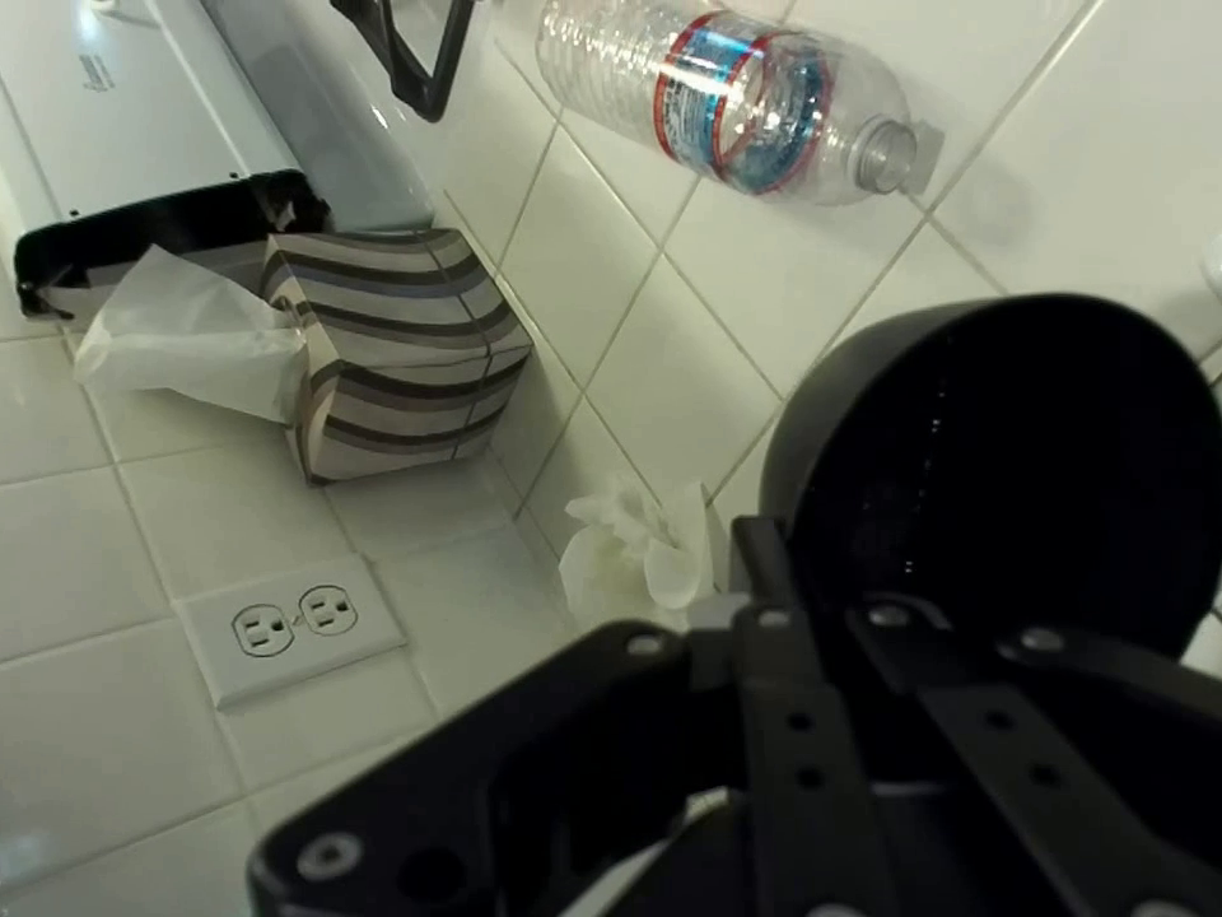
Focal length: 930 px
[request] If this image were projected onto a see-through screen, is the striped tissue box at pixel column 415, row 335 on the left or right for viewers on the projector's side?
a: left b: right
[reply] a
[request] If the photo were mistakenly rotated 180 degrees and then flipped left-to-right, which side of centre would the striped tissue box at pixel column 415, row 335 be on, right or left?
a: left b: right
[reply] a
